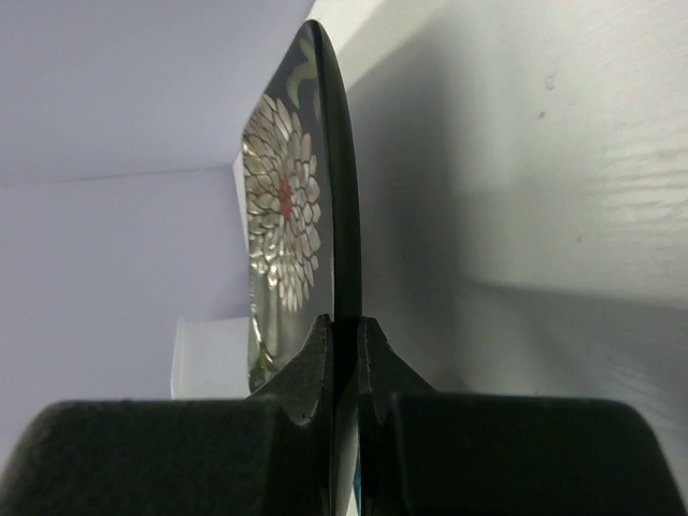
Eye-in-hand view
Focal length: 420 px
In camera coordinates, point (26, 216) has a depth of 74.7 cm.
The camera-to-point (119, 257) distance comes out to 80.1 cm.
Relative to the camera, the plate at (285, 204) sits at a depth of 21.1 cm.
